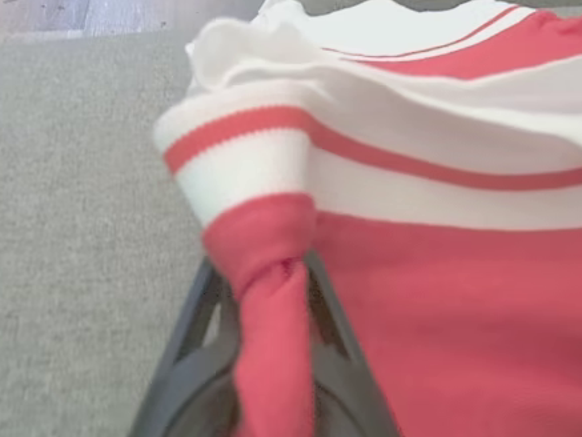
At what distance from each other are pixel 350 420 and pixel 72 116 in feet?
0.713

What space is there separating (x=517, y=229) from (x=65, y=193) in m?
0.151

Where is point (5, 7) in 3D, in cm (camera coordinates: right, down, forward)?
(-53.6, -39.8, 118.4)

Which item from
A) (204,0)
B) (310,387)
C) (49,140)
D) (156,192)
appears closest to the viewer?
(310,387)

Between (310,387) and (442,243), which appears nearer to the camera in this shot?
(310,387)

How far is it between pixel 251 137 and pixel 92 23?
1161 millimetres

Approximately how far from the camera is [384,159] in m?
0.122

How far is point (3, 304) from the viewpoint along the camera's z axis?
0.180 metres

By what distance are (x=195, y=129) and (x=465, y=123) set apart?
54 mm

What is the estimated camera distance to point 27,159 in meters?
0.234

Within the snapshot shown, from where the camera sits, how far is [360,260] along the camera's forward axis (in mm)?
118

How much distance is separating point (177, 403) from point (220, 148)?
36mm

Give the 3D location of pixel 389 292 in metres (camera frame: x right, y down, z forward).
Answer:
(0.017, 0.013, 0.116)

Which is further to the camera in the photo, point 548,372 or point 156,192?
point 156,192

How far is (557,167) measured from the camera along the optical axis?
0.127 m

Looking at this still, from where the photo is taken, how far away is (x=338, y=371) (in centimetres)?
7.8

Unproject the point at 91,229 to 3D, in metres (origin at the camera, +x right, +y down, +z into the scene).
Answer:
(-0.063, 0.003, 0.203)

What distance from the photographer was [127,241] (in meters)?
0.199

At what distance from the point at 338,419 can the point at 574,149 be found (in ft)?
0.258

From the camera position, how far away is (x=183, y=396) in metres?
0.073

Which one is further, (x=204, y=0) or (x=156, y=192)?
(x=204, y=0)

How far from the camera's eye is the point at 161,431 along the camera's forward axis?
0.068m

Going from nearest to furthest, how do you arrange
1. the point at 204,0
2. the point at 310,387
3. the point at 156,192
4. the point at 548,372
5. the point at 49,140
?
1. the point at 310,387
2. the point at 548,372
3. the point at 156,192
4. the point at 49,140
5. the point at 204,0
